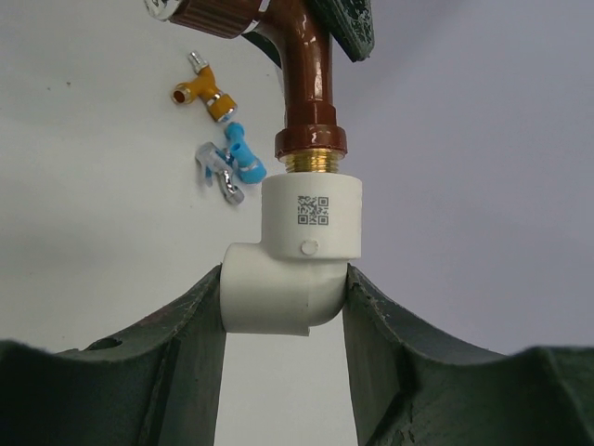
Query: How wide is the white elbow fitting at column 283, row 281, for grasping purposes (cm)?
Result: 4.6 cm.
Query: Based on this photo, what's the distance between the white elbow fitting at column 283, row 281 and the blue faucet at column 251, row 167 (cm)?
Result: 42.4 cm.
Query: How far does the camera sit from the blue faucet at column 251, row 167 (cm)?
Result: 52.7 cm.
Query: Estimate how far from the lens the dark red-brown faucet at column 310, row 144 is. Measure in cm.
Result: 12.5 cm.
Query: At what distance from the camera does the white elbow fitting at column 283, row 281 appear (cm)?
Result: 12.1 cm.
